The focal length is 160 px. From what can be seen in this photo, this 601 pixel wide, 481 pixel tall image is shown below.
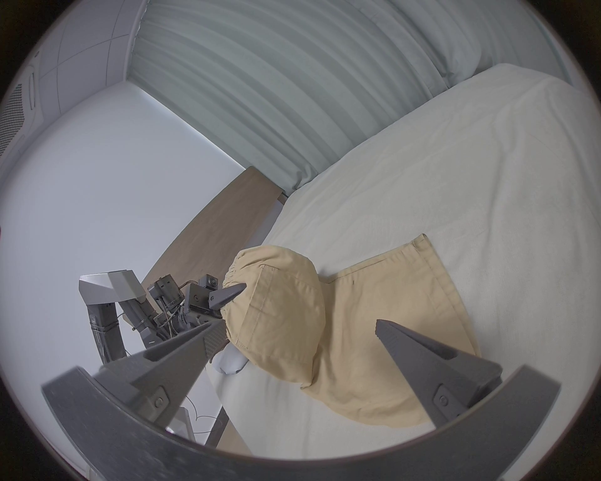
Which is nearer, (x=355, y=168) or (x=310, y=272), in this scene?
(x=310, y=272)

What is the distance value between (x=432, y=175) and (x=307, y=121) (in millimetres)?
971

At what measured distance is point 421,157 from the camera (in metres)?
0.381

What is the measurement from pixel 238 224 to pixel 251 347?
3.535 ft

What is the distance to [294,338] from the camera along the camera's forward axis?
222 mm

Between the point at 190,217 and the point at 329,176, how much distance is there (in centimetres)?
99.4

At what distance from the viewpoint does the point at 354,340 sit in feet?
0.776

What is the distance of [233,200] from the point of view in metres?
1.193

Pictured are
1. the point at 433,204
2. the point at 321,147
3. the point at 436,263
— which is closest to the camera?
the point at 436,263

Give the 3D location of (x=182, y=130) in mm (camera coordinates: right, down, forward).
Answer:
(-1086, -1021, 1110)

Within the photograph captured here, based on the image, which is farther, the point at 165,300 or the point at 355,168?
the point at 355,168

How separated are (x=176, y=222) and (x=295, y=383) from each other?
1153 millimetres

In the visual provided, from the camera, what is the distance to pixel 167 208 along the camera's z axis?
3.049 ft

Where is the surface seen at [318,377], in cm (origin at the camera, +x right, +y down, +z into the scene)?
(3.1, 22.1, 21.7)

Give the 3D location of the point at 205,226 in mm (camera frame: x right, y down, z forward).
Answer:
(-637, -99, 1008)

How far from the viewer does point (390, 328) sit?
7.5cm

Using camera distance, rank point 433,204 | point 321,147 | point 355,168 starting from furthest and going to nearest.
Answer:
point 321,147
point 355,168
point 433,204

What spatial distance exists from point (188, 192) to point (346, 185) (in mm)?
1114

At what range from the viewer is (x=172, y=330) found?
241 millimetres

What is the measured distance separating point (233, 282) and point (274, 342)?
0.110 m

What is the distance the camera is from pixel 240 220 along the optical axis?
1.176 meters

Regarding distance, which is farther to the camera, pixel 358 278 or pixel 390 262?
pixel 358 278

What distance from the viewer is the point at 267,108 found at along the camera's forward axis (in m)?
0.975
